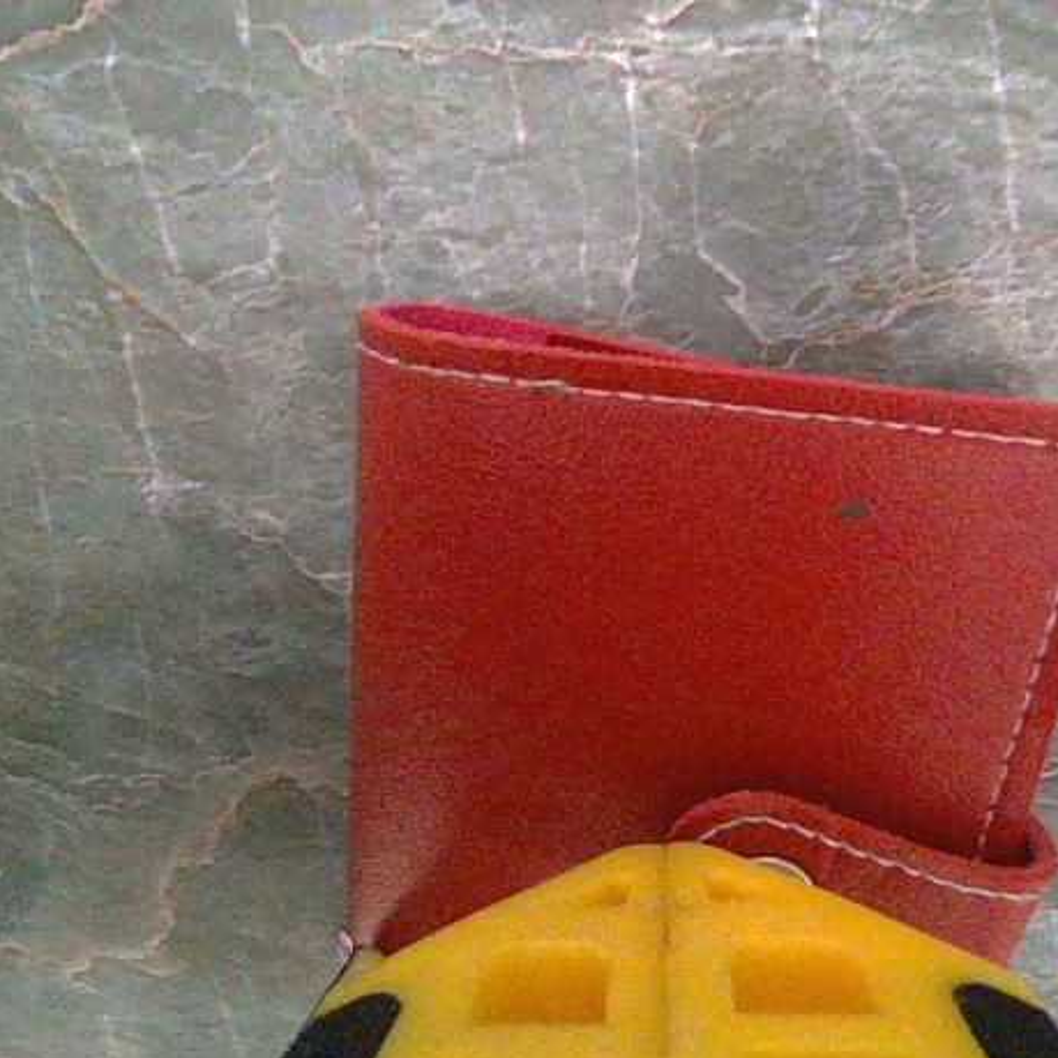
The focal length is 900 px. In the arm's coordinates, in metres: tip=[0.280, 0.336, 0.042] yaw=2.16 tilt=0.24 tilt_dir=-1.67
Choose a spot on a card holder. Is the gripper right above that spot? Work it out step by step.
Card holder: at (701, 600)
Spot straight below the gripper: (680, 847)
Error right in the image ≈ 0.001 m
Error up in the image ≈ 0.029 m
Image right, in the arm's axes = (cos(yaw), sin(yaw)) = (cos(2.16), sin(2.16)) = (-0.556, 0.831)
Image up, in the arm's axes = (-sin(yaw), cos(yaw)) = (-0.831, -0.556)
Move = error right × image right + error up × image up = 0.001 × (-0.556, 0.831) + 0.029 × (-0.831, -0.556) = (-0.025, -0.015) m
Target = tip + move = (0.280, 0.336) + (-0.025, -0.015) = (0.255, 0.321) m
Length of the move = √((-0.025)² + (-0.015)²) = 0.029 m
Lined up (within 0.02 m)? 0.029 ≥ 0.02, so no
